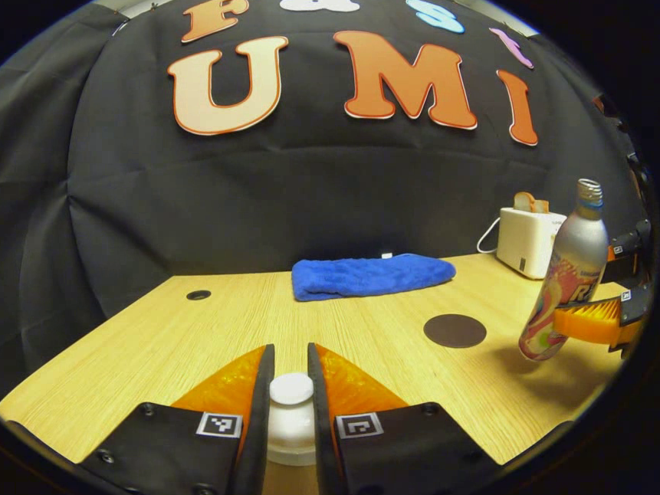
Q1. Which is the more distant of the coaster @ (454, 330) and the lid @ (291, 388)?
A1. The coaster.

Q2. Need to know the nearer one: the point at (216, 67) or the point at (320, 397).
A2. The point at (320, 397).

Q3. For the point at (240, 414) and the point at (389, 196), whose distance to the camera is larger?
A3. The point at (389, 196).

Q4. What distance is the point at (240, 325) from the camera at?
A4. 35 cm.

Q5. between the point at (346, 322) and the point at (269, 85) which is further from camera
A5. The point at (269, 85).

